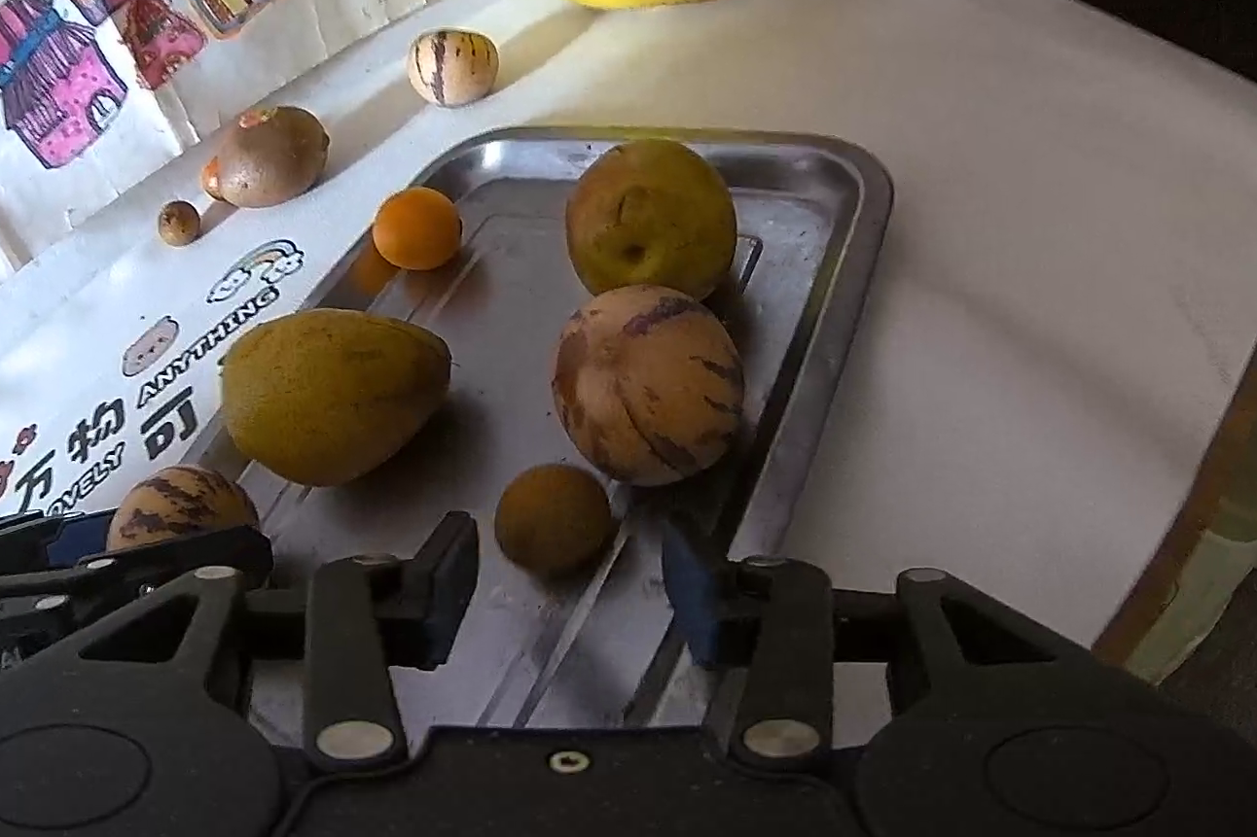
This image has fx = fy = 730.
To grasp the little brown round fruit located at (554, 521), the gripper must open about 0.029 meters.
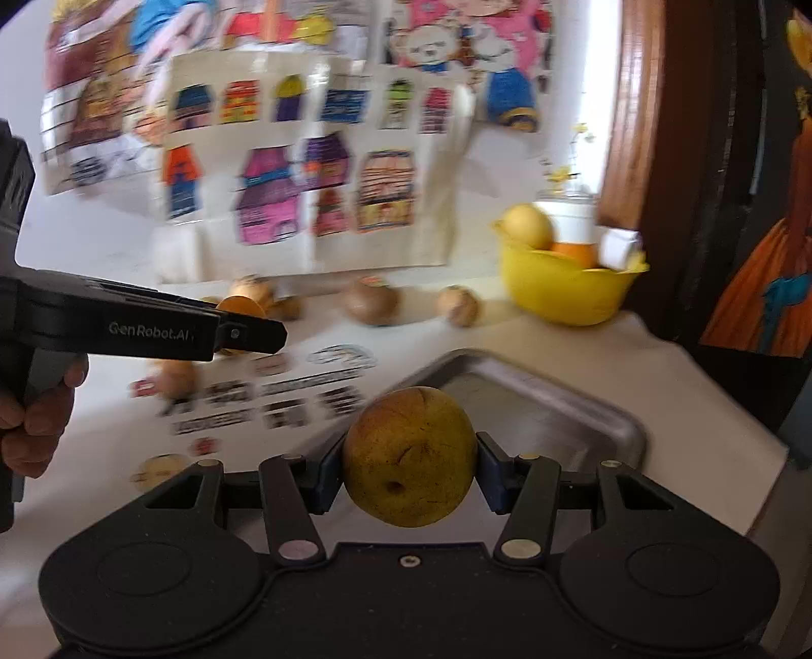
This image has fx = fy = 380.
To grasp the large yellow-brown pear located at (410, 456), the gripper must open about 0.041 meters.
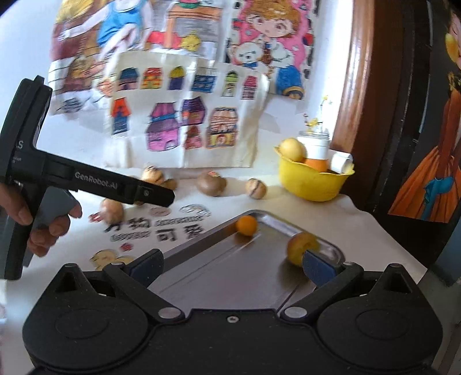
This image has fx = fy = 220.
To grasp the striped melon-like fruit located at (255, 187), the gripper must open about 0.049 meters.
